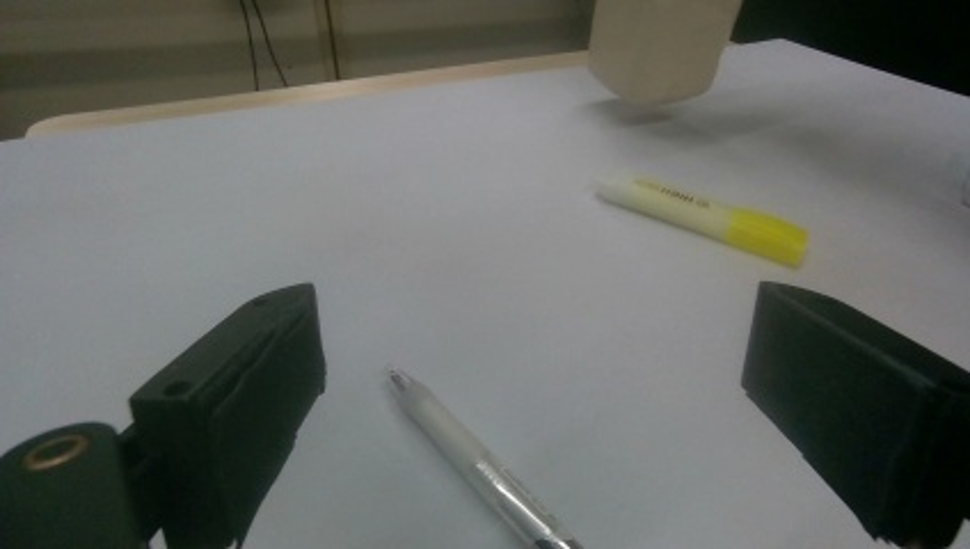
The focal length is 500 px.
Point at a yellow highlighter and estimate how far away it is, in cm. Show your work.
Location: (749, 229)
Edge pixels: (603, 181), (807, 249)
Size in pixels = sqrt((807 - 603)^2 + (249 - 181)^2) = 215 px
Actual size: about 11.7 cm
Distance = focal length * actual size / size in pixels = 500 * 11.7 / 215 = 27.2 cm
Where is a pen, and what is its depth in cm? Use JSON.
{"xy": [520, 518], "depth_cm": 15.9}
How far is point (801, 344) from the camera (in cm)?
7.9
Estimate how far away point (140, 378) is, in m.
0.195
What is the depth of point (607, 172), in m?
0.338
